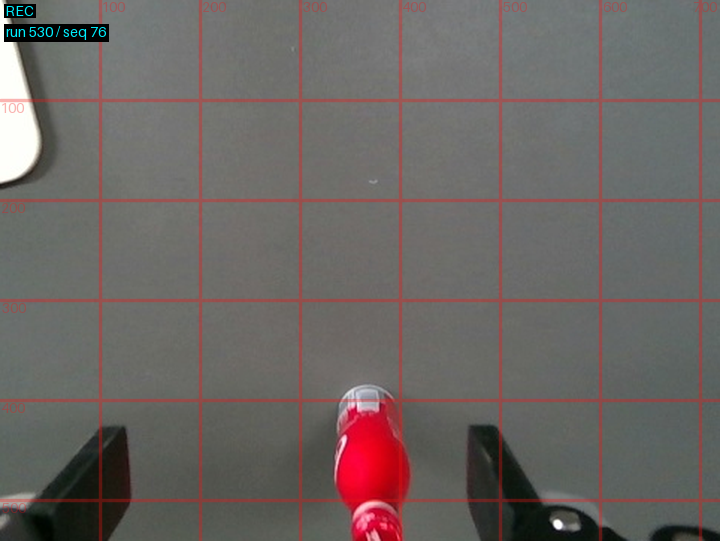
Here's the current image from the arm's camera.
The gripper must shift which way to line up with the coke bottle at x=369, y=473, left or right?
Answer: right
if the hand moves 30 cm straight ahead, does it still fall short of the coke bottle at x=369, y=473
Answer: no
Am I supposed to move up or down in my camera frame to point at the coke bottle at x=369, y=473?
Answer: down
